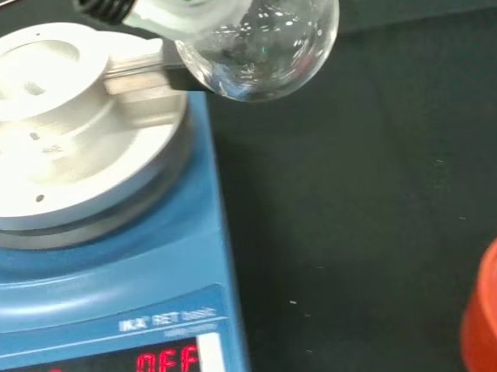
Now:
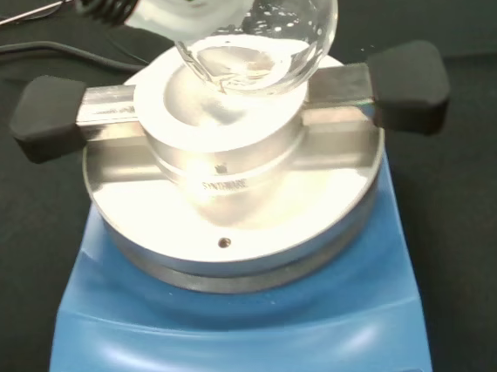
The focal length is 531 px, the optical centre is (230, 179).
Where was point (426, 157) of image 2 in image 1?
[265, 128]
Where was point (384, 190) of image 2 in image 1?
[202, 149]
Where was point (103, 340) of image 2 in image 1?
out of view
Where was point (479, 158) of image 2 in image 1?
[308, 123]
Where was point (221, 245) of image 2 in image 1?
[37, 200]
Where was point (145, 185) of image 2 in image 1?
out of view
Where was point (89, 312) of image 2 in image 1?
out of view
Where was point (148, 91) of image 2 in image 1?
out of view
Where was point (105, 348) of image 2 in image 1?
out of view
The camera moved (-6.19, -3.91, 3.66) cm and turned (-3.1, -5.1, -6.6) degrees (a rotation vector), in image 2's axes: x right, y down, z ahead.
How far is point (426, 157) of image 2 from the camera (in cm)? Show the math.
In image 1: (265, 128)
Lens distortion: small
With the camera's turn undone = (265, 128) rotated by (3.1, 5.1, 6.6) degrees = (321, 105)
Parallax in x = 321 − 426 = -105 px
Pixels from centre = 321 − 230 = 91 px
Depth = (focal length × move right − pixels from centre × move ahead) ÷ parallax = (531 × (-6.19) − 91 × 3.66) ÷ (-105) = (-3286.89 − 333.06) ÷ (-105) = -3619.95 ÷ (-105) = 34.5 cm
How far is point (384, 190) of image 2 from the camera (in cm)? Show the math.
In image 1: (202, 149)
Lens distortion: small
With the camera's turn undone = (202, 149) rotated by (3.1, 5.1, 6.6) degrees = (254, 120)
Parallax in x = 254 − 384 = -130 px
Pixels from centre = 254 − 230 = 24 px
Depth = (focal length × move right − pixels from centre × move ahead) ÷ parallax = (531 × (-6.19) − 24 × 3.66) ÷ (-130) = (-3286.89 − 87.84) ÷ (-130) = -3374.73 ÷ (-130) = 26.0 cm
